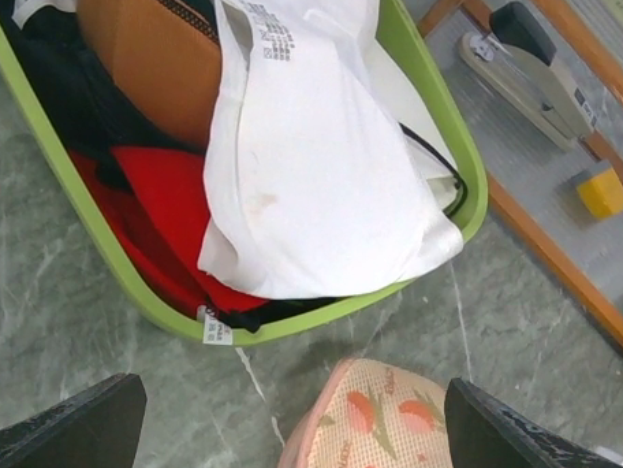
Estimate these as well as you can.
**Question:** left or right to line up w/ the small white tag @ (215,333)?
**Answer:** left

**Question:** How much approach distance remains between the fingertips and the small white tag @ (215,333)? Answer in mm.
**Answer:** 97 millimetres

